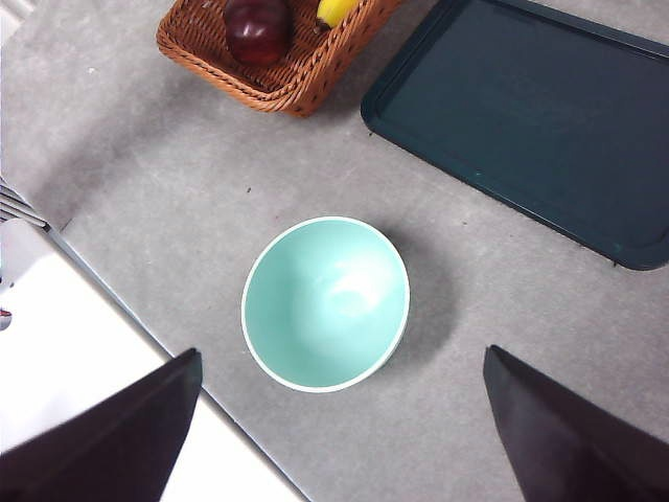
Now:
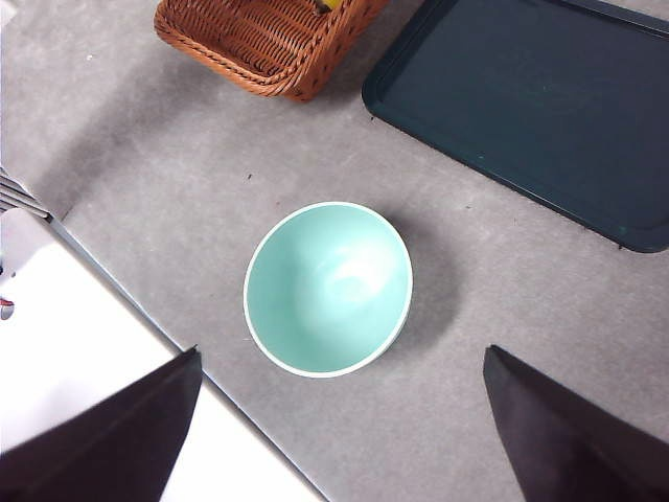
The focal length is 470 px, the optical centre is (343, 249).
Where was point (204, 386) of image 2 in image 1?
[200, 398]
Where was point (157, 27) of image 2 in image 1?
[159, 42]
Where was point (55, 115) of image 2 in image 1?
[57, 127]
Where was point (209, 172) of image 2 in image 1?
[209, 185]
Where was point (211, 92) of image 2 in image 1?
[212, 107]
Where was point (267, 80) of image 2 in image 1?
[267, 96]
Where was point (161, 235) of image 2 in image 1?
[160, 248]
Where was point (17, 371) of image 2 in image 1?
[13, 383]
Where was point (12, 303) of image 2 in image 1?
[9, 314]
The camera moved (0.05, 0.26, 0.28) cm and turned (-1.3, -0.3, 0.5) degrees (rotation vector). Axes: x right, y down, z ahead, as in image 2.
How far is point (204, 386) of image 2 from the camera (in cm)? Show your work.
In image 1: (200, 398)
Lens distortion: small
Without the rotation = (200, 398) rotated by (1.3, 0.3, -0.5) degrees = (205, 387)
Disparity in x = 205 − 204 = 1 px, too small to triangulate
Estimated depth ≈ 37.9 cm
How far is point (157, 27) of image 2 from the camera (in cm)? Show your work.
In image 1: (159, 42)
Lens distortion: small
Without the rotation = (159, 42) rotated by (1.3, 0.3, -0.5) degrees = (158, 31)
Disparity in y = 31 − 27 = 4 px, too small to triangulate
Estimated depth ≈ 43.2 cm
